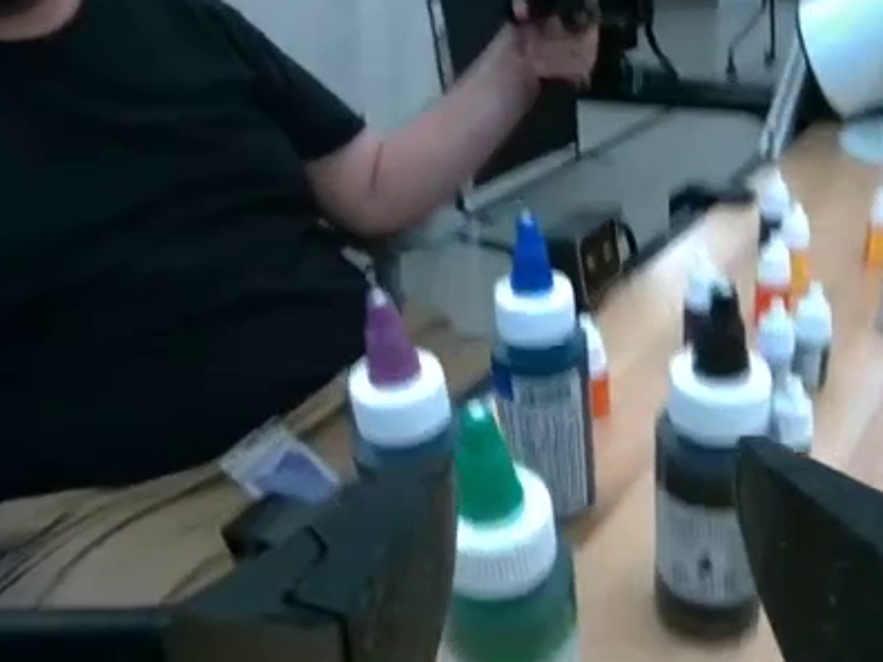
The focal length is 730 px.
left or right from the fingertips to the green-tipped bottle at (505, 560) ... left
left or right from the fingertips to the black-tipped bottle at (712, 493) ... right
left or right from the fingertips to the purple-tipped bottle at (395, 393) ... left
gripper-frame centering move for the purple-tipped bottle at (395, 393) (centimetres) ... left: 4.8, down: 2.9
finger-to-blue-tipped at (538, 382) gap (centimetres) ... 14.0
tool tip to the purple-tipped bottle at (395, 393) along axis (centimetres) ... 8.8
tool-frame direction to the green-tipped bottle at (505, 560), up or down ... down
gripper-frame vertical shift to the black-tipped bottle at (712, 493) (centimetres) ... down: 5.5
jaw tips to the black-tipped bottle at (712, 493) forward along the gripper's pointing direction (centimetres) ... 7.7
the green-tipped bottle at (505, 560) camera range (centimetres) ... 15.4
